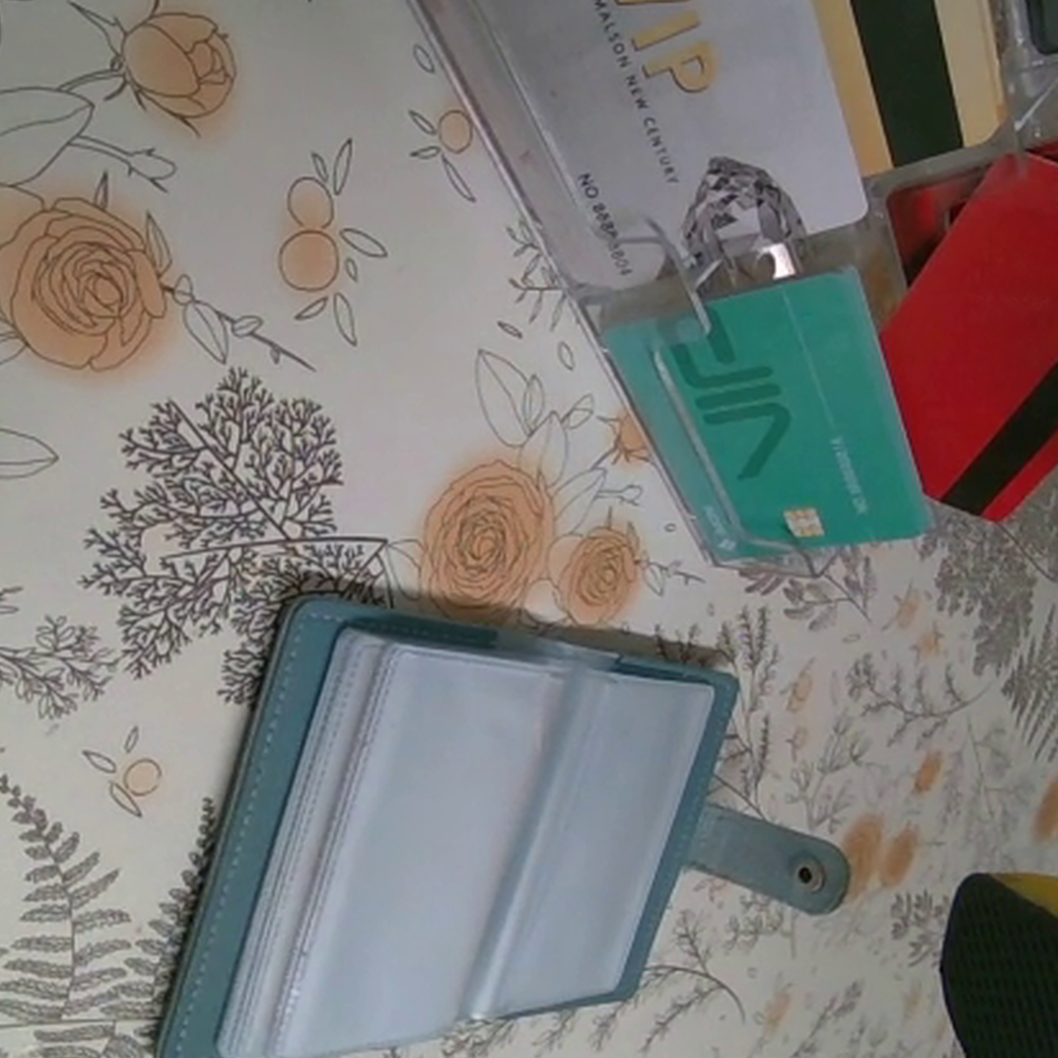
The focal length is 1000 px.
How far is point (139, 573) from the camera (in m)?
0.180
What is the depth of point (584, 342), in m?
0.235
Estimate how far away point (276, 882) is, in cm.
20.5
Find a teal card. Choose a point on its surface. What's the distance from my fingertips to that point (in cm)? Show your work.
Where the fingertips would meet: pixel (456, 924), depth ~ 9.4 cm
Teal card: pixel (769, 409), depth ~ 23.3 cm
Forward = object depth - fingertip depth = 23.3 - 9.4 = 13.9 cm
Right of the fingertips ~ 7.6 cm
Down from the fingertips ~ -6.9 cm
Distance = sqrt(forward**2 + right**2 + down**2) = sqrt(13.9**2 + 7.6**2 + (-6.9)**2) = 17.3 cm
